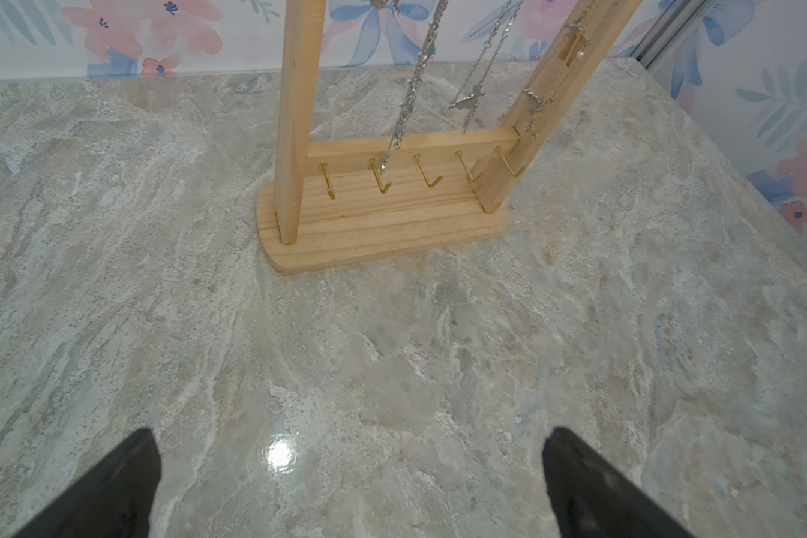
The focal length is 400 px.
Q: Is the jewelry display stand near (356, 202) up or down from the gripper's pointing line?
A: Down.
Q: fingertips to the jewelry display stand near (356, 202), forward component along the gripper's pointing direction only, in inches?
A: 11.3 in.
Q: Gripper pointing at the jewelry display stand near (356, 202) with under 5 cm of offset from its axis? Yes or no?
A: No.
